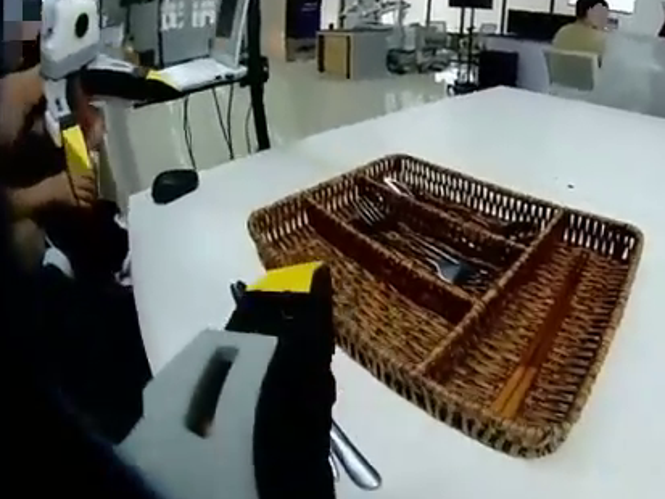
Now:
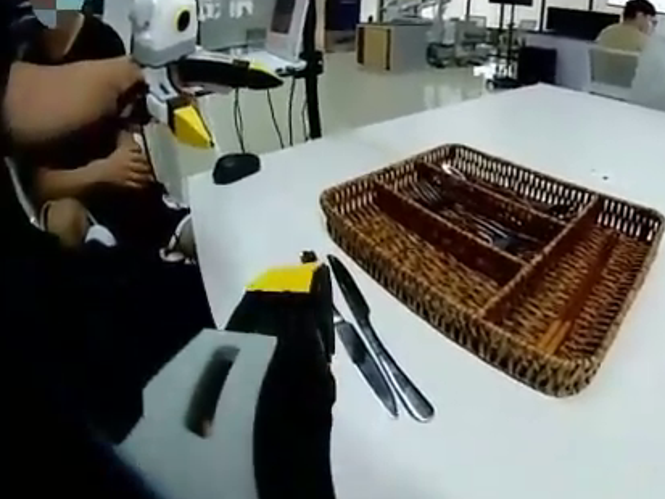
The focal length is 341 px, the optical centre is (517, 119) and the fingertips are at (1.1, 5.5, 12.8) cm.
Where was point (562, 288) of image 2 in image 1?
[525, 325]
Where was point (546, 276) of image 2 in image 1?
[505, 310]
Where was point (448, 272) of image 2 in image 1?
[389, 308]
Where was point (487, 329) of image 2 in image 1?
[429, 388]
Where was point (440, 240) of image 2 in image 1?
[380, 269]
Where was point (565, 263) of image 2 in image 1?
[527, 292]
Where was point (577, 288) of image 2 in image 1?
[542, 324]
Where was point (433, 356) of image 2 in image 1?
[376, 411]
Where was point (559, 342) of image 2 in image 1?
[522, 395]
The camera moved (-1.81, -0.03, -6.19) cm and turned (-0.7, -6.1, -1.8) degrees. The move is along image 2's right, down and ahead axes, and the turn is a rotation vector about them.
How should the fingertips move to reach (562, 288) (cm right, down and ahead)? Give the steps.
In image 1: (525, 325)
Lens distortion: too large to triangulate
Depth ~ 31.6 cm
Right of the camera ~ 4.6 cm
Down from the camera ~ 17.4 cm
Offset = (right, down, depth) - fingertips = (4.6, 17.4, 31.6) - (1.1, 5.5, 12.8) = (3.5, 11.9, 18.8) cm
Between the fingers? no
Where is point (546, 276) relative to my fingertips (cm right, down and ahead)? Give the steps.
In image 1: (505, 310)
Lens distortion: too large to triangulate
Depth ~ 33.0 cm
Right of the camera ~ 3.1 cm
Down from the camera ~ 16.5 cm
Offset = (right, down, depth) - fingertips = (3.1, 16.5, 33.0) - (1.1, 5.5, 12.8) = (2.0, 11.0, 20.2) cm
Between the fingers? no
